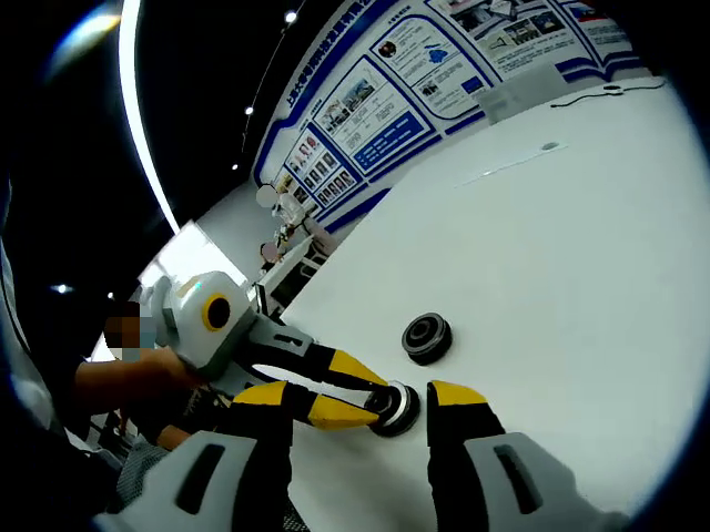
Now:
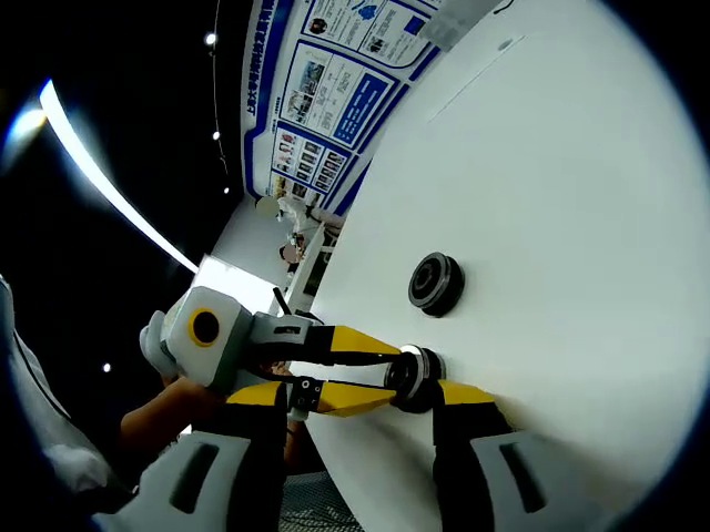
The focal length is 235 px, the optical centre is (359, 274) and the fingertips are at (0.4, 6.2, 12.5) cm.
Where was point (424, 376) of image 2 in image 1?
[405, 409]
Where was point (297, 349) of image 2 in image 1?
[294, 359]
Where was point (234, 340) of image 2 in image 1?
[235, 333]
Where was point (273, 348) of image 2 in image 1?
[269, 351]
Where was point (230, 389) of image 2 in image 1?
[218, 377]
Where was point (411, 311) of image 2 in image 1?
[400, 354]
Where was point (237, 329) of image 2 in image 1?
[241, 324]
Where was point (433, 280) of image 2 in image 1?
[428, 336]
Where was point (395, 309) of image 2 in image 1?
[386, 348]
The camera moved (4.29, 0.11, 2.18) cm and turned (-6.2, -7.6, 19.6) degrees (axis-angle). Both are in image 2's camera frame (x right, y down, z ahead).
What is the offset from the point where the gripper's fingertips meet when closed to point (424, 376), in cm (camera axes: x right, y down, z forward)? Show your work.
In image 1: (405, 409)
Lens distortion: too large to triangulate
Estimated depth ~ 12.0 cm
Right of the camera ~ 3.7 cm
Down from the camera ~ 5.7 cm
Offset = (right, down, depth) - fingertips = (3.7, 5.7, 12.0) - (0.4, 6.2, 12.5) = (3.3, -0.5, -0.5) cm
Between the fingers? maybe
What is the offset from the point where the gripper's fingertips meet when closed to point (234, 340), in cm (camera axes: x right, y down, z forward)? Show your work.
In image 1: (235, 333)
Lens distortion: too large to triangulate
Estimated depth ~ 14.6 cm
Right of the camera ~ -8.9 cm
Down from the camera ~ 4.7 cm
Offset = (right, down, depth) - fingertips = (-8.9, 4.7, 14.6) - (0.4, 6.2, 12.5) = (-9.3, -1.5, 2.1) cm
Between the fingers? no
